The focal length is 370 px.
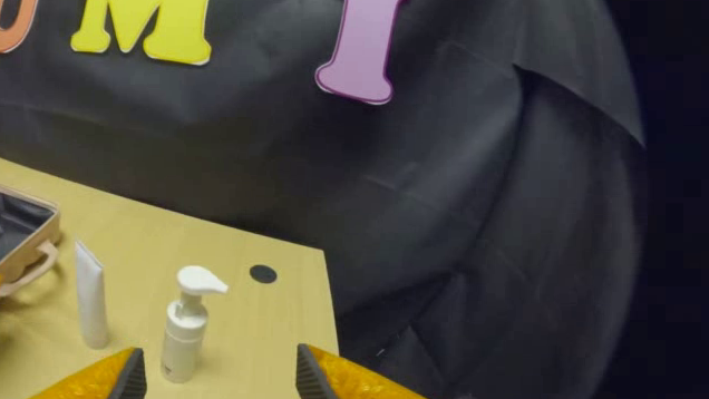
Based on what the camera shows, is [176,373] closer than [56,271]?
Yes

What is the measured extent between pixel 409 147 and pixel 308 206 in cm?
25.8

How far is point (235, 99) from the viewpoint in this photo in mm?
600

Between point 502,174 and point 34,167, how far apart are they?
1.148 meters

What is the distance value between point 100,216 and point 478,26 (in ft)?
3.048

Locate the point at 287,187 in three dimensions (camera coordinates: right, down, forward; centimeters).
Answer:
(-13.9, -2.7, 71.4)

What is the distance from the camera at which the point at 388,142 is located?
707mm

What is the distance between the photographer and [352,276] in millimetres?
851

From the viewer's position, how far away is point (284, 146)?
26.33 inches

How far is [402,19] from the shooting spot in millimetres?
594

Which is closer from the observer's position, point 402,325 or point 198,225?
point 198,225

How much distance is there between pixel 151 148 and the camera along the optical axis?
62.1 centimetres

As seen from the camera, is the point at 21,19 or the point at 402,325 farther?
the point at 402,325

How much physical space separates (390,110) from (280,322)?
486 mm

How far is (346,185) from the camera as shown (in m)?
0.734

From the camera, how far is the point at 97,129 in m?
0.577

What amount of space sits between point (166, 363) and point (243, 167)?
46.1 cm

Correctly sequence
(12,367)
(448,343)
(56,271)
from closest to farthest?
(12,367) < (56,271) < (448,343)

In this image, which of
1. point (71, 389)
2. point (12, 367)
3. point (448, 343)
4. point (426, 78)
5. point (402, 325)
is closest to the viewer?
point (71, 389)

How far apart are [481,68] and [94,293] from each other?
2.664 feet

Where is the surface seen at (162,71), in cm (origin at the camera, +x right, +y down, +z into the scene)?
(-35.0, -28.6, 55.5)

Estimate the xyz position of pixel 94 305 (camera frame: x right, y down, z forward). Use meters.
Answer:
(-0.279, 0.144, 0.295)

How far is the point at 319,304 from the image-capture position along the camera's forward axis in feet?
2.016
